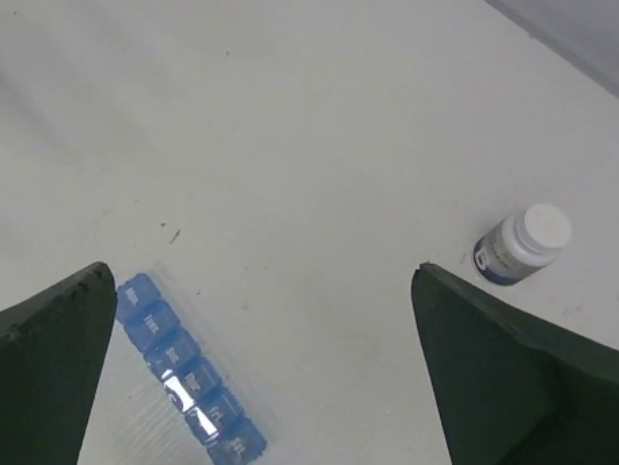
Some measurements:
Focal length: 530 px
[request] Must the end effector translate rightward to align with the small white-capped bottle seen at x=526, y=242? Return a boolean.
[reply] true
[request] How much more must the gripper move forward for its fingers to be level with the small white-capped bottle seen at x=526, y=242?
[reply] 164 mm
